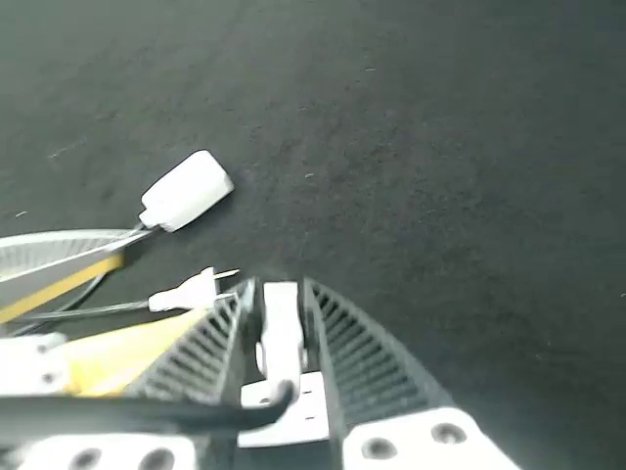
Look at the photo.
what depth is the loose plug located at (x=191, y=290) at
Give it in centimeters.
~26.8 cm
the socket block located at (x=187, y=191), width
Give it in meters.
~0.037 m
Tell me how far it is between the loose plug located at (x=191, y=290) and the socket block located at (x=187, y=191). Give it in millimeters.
~65 mm
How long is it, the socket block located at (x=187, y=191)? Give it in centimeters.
~6.4 cm
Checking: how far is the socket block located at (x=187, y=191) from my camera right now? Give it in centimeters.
~28.9 cm
